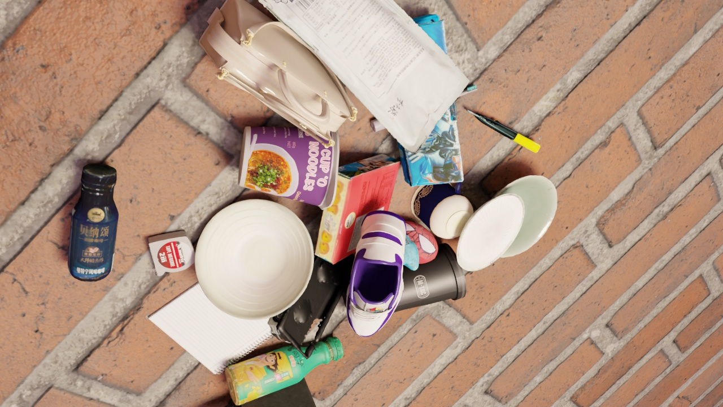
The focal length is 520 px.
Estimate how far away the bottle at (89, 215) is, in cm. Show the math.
Opposite edges: (98, 163), (89, 281)
Real size ≈ 15.6 cm
Size in the image = sqrt((98 - 89)^2 + (281 - 163)^2) = 118 px
Distance = focal length * real size / size in the image = 520 * 15.6 / 118 = 68.7 cm
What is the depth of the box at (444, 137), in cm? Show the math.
Opposite edges: (415, 18), (433, 184)
Real size ≈ 24.6 cm
Size in the image = sqrt((433 - 415)^2 + (184 - 18)^2) = 167 px
Distance = focal length * real size / size in the image = 520 * 24.6 / 167 = 76.6 cm
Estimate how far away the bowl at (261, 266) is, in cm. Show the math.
Opposite edges: (194, 258), (314, 258)
Real size ≈ 18.1 cm
Size in the image = 314 - 194 = 120 px
Distance = focal length * real size / size in the image = 520 * 18.1 / 120 = 78.4 cm
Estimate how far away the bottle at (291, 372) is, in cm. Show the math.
Opposite edges: (229, 390), (342, 345)
Real size ≈ 21.8 cm
Size in the image = sqrt((342 - 229)^2 + (390 - 345)^2) = 122 px
Distance = focal length * real size / size in the image = 520 * 21.8 / 122 = 92.9 cm
